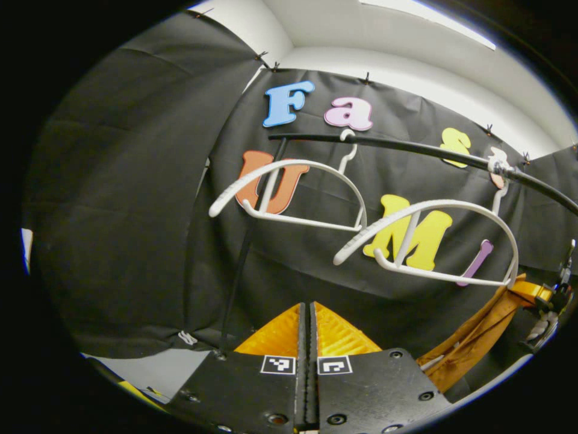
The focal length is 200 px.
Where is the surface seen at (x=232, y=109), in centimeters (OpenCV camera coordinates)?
(-28.2, -56.5, 75.2)

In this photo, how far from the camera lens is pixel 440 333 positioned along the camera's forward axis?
1.736ft

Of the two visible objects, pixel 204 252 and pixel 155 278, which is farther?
pixel 204 252

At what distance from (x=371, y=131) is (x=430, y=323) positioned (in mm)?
987

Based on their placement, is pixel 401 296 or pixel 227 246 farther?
pixel 227 246

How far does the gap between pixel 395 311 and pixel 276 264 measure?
1.720ft

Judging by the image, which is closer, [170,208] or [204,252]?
[170,208]

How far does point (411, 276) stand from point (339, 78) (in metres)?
1.090

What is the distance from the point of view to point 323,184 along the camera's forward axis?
2.340 ft

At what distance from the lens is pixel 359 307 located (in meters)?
0.636

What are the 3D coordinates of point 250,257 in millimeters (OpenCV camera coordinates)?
(-154, 177, 745)

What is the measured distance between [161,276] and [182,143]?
60.9 centimetres

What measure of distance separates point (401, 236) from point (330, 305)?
1.320 feet

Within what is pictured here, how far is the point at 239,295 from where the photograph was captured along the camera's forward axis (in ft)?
2.513

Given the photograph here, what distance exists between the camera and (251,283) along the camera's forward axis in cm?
74.8

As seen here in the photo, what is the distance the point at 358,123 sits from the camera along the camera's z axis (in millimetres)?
692

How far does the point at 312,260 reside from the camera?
68.5cm

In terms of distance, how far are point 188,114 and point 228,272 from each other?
774mm

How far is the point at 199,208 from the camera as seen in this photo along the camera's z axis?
806mm

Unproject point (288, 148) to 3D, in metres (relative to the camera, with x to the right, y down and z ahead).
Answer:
(-0.011, -0.319, 0.761)

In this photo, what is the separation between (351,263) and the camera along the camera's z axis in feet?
2.137
